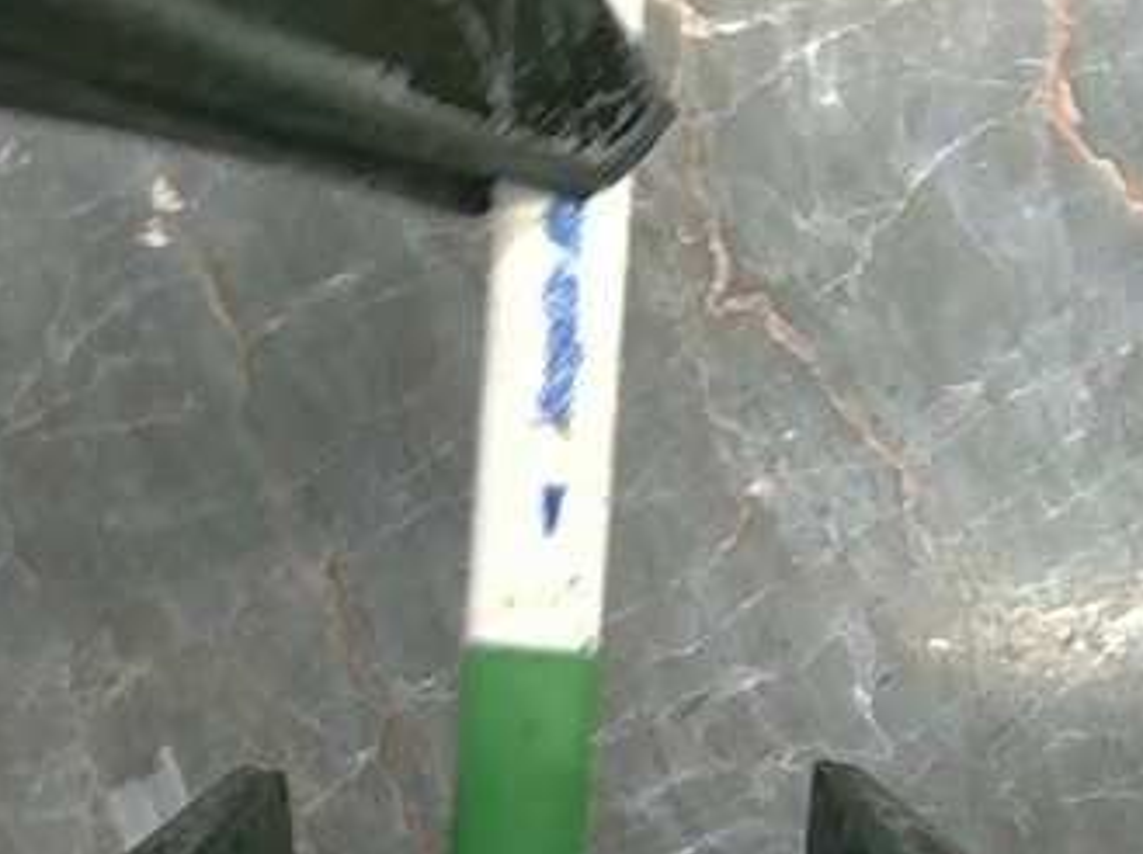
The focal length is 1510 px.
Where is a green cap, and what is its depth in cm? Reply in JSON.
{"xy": [526, 692], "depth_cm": 13.7}
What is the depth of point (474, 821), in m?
0.138
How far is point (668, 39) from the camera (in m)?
0.263
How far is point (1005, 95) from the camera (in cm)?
26.0
